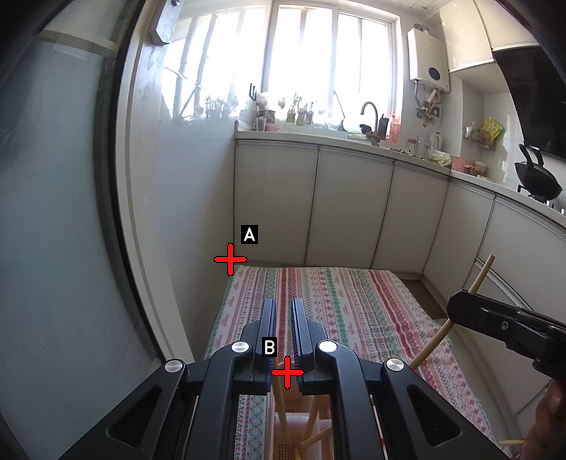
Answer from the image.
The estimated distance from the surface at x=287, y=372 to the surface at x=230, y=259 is 37.0 in.
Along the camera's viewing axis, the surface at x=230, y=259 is 44.9 in out.
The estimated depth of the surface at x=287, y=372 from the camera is 9.8 in.
